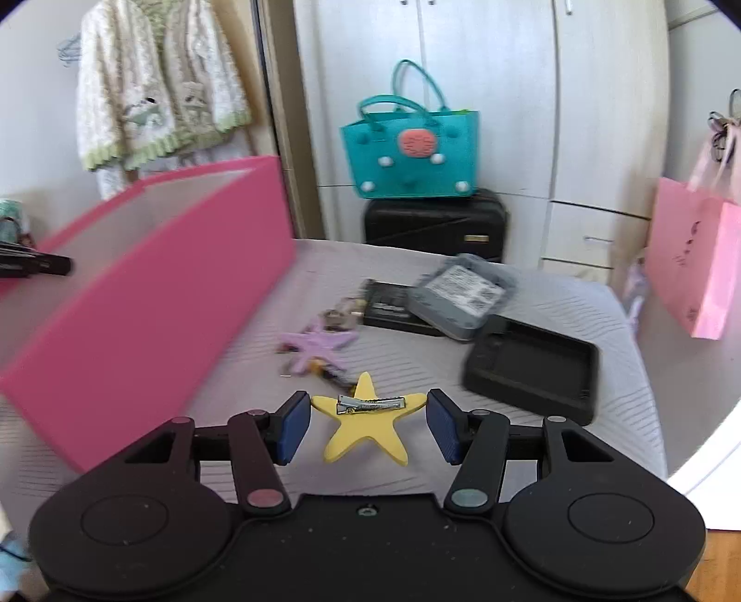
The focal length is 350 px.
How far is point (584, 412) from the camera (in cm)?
16.7
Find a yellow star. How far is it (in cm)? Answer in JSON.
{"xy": [361, 425], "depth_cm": 13.8}
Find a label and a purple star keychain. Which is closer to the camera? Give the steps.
Label: pixel (472, 293), depth ≈ 26.8 cm
Purple star keychain: pixel (312, 343), depth ≈ 24.4 cm
Compare the depths: 24.4 < 26.8
Answer: purple star keychain
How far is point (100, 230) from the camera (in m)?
0.297
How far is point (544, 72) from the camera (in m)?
0.633
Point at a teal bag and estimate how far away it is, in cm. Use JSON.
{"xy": [417, 153], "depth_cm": 71.9}
